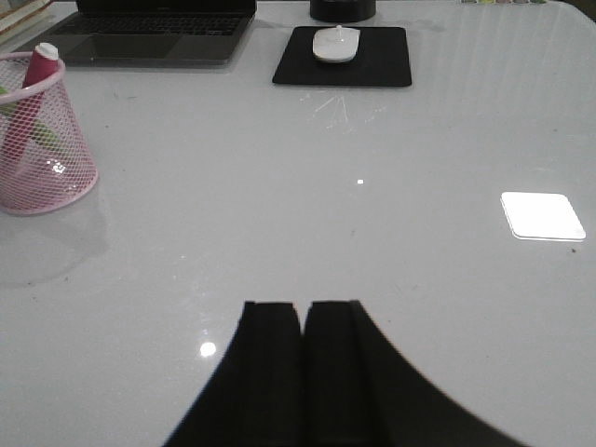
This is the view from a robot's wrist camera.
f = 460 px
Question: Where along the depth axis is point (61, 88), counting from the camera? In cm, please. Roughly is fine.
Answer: ~34cm

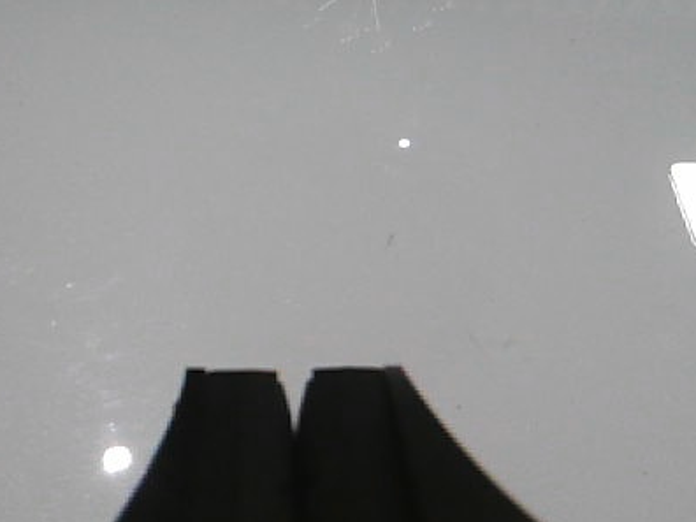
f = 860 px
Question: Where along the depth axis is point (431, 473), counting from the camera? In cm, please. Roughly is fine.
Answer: ~9cm

